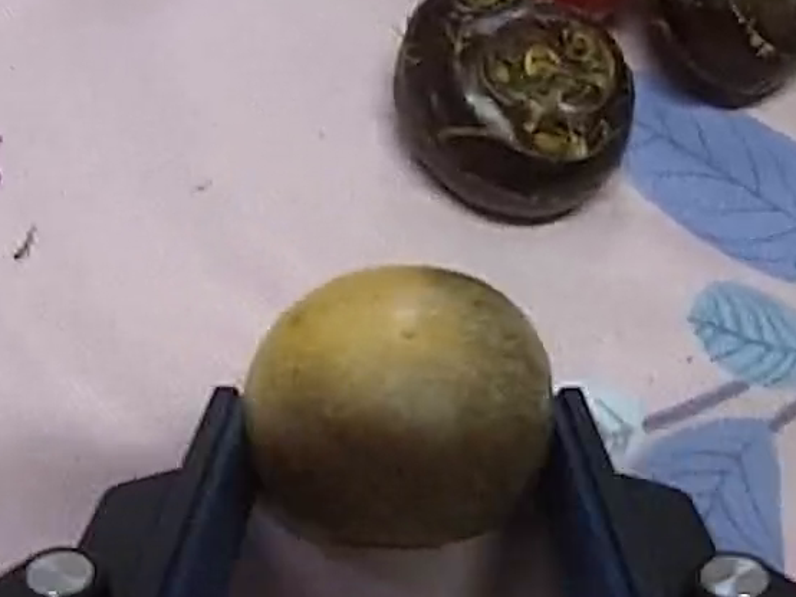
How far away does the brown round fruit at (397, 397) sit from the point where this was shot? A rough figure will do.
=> 104 mm
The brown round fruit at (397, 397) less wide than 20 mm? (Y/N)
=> N
